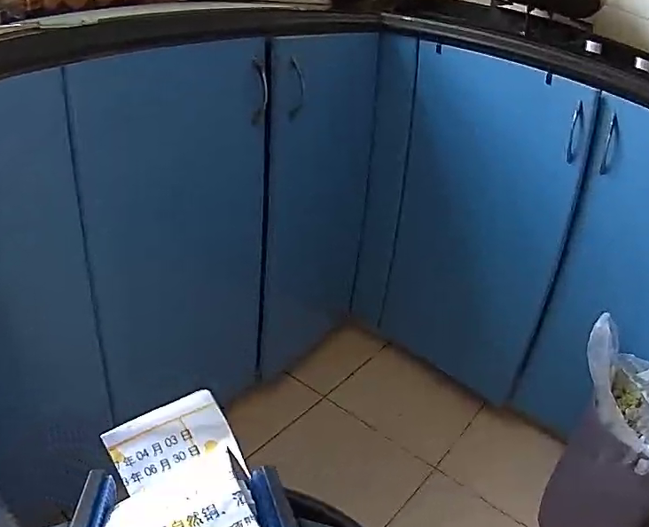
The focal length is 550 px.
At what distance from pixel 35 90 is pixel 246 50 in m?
0.351

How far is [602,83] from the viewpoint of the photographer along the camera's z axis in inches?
33.68

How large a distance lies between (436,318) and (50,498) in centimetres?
90.1

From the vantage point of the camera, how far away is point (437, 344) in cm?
127.4

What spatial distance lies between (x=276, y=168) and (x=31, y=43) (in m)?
0.490

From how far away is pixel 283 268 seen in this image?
106.8cm

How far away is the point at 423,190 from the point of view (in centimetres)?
116.0

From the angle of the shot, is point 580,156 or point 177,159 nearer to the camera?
point 177,159

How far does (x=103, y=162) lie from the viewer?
0.645 m

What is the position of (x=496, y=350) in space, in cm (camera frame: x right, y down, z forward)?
(38.9, 17.7, 117.1)

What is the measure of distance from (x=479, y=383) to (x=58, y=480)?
3.036 ft

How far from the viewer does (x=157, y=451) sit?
11.4 centimetres

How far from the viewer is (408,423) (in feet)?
3.833

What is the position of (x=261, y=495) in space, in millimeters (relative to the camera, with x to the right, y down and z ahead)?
(-11, 47, 103)

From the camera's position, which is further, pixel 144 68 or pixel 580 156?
pixel 580 156

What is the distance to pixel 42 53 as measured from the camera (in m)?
0.525

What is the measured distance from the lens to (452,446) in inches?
44.30

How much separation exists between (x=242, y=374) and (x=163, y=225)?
1.444 feet

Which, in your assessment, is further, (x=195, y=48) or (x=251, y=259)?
(x=251, y=259)

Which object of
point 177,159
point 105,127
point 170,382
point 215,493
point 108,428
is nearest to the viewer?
point 215,493

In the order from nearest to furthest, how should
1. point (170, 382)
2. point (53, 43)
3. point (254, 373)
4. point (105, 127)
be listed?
point (53, 43), point (105, 127), point (170, 382), point (254, 373)

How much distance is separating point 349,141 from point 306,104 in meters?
0.184

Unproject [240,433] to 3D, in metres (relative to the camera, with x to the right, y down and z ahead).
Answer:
(-0.166, 0.347, 1.072)
